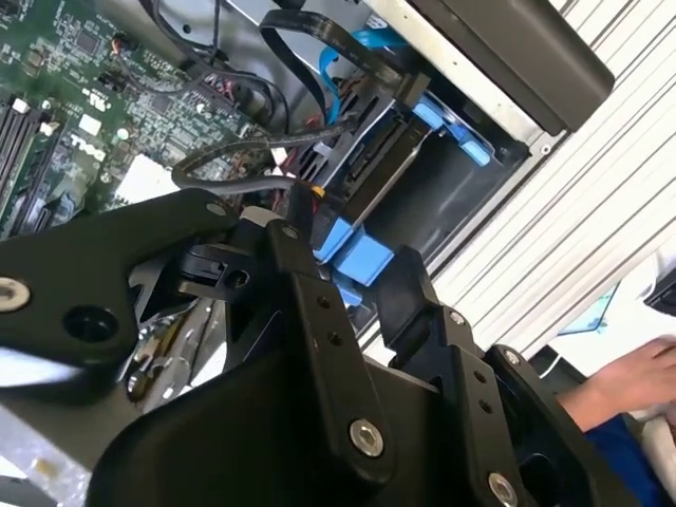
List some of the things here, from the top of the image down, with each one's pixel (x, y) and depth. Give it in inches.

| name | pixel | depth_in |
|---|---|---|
| black cable | [316, 25] | 5.7 |
| blue cable | [386, 37] | 7.0 |
| black cable | [255, 82] | 12.1 |
| black cable | [191, 85] | 12.1 |
| green circuit board | [73, 128] | 12.5 |

